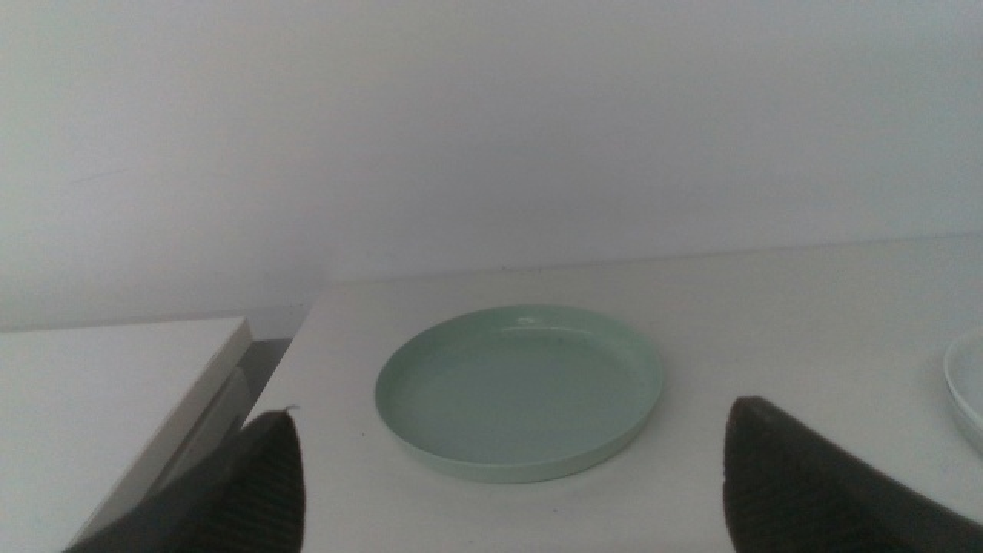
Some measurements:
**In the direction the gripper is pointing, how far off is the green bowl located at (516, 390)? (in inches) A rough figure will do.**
Approximately 12 inches

